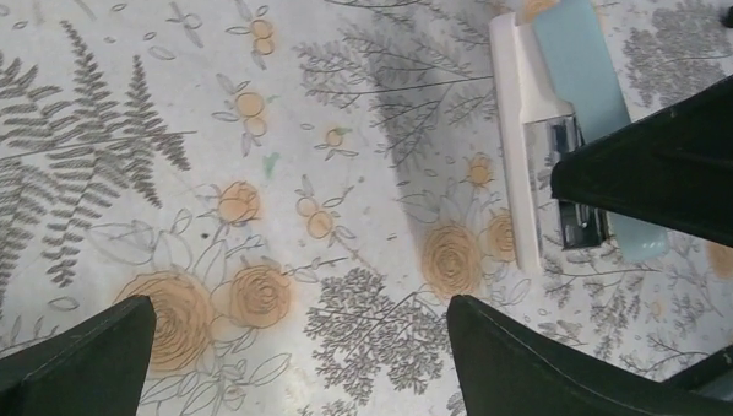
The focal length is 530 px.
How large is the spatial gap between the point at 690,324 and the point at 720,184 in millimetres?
242

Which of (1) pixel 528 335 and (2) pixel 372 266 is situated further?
(2) pixel 372 266

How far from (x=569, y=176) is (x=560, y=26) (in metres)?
0.055

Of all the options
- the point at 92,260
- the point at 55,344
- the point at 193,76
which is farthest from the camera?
the point at 193,76

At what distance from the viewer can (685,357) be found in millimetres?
373

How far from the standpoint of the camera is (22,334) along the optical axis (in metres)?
0.167

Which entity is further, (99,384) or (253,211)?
(253,211)

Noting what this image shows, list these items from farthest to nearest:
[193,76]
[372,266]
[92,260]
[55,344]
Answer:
[372,266] → [193,76] → [92,260] → [55,344]

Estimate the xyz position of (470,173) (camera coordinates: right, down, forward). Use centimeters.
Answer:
(5.5, -1.8, 29.2)

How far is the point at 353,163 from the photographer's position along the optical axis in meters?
0.252

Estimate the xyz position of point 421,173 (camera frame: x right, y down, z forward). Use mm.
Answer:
(27, -17, 274)

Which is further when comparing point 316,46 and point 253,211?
point 316,46

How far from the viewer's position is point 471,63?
0.307 meters

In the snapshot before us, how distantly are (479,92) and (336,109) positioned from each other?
0.096 meters

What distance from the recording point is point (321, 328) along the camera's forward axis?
0.229 metres

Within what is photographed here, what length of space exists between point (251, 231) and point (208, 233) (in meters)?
0.019

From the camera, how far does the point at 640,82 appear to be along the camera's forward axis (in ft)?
1.296

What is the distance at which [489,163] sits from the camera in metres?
0.301

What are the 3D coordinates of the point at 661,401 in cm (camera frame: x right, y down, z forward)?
(4.0, 2.6, 7.4)

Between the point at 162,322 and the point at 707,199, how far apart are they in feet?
0.640

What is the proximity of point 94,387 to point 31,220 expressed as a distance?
0.340 ft

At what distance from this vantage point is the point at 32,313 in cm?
16.9

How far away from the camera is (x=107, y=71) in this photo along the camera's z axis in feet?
0.648
